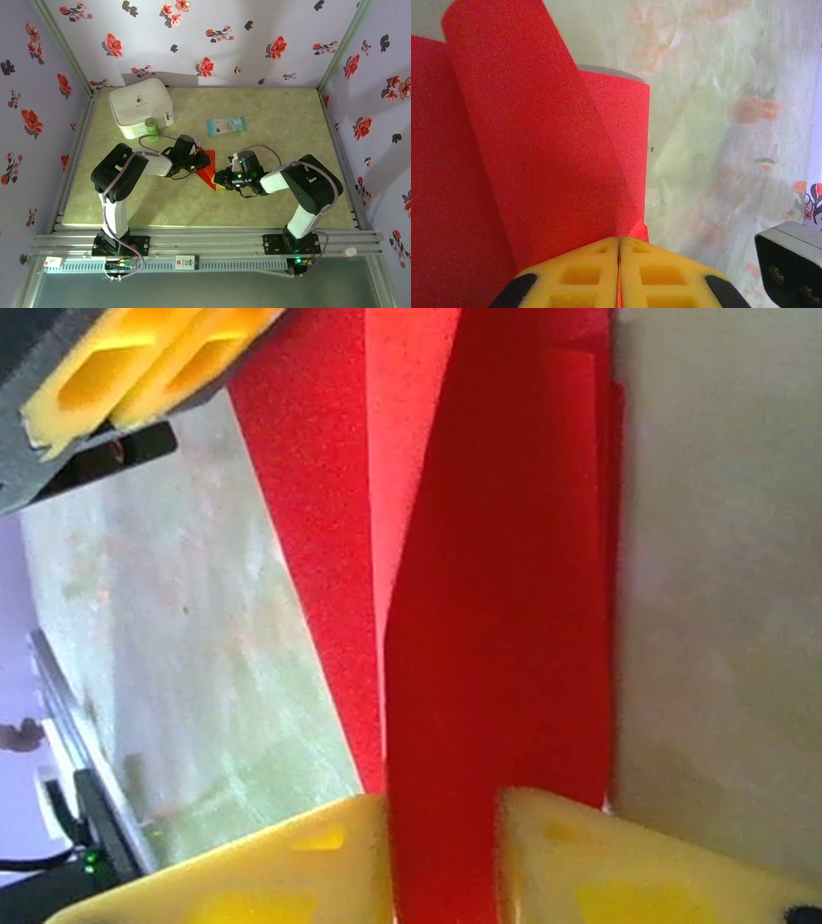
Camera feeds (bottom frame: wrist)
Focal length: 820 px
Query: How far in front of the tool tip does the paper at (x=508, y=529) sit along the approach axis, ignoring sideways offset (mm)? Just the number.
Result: 11
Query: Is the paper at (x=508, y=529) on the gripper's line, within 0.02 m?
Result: No.
